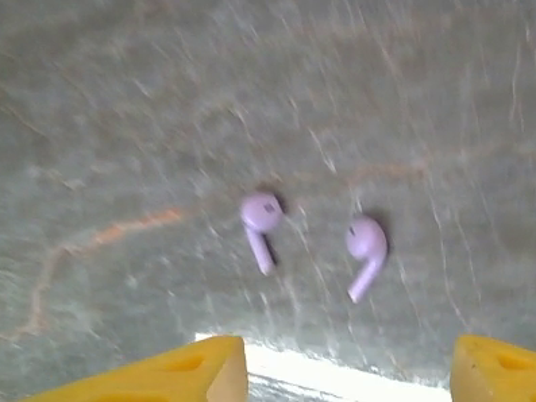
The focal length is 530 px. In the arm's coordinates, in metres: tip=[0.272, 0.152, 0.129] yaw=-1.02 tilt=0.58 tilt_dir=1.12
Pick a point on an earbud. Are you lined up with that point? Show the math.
Earbud: pixel (366, 239)
Going straight down, the gripper lands at: (448, 259)
Offset right in the image ≈ -0.029 m
Offset up in the image ≈ 0.008 m
Image right, in the arm's axes = (cos(yaw), sin(yaw)) = (cos(-1.02), sin(-1.02)) = (0.523, -0.852)
Image up, in the arm's axes = (-sin(yaw), cos(yaw)) = (0.852, 0.523)
Move = offset right × image right + offset up × image up = -0.029 × (0.523, -0.852) + 0.008 × (0.852, 0.523) = (-0.008, 0.029) m
New position = tip + move = (0.272, 0.152) + (-0.008, 0.029) = (0.264, 0.181) m
Distance to move = √((-0.008)² + 0.029²) = 0.030 m
Lined up (within 0.02 m)? 0.030 ≥ 0.02, so no
